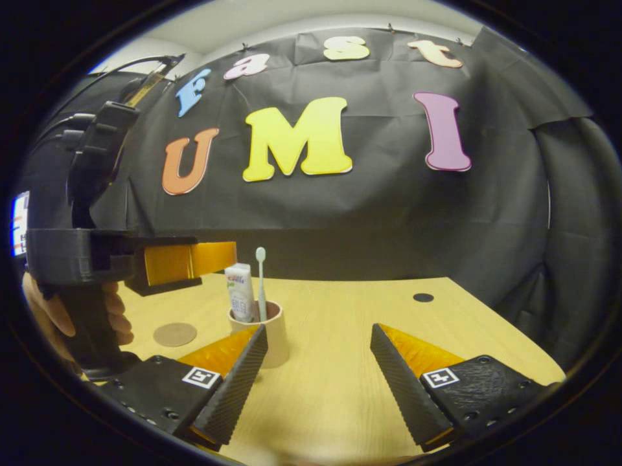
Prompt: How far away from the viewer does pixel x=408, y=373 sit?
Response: 2.7 inches

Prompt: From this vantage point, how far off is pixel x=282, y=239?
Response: 24.7 inches

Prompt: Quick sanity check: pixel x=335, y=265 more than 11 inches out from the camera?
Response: yep

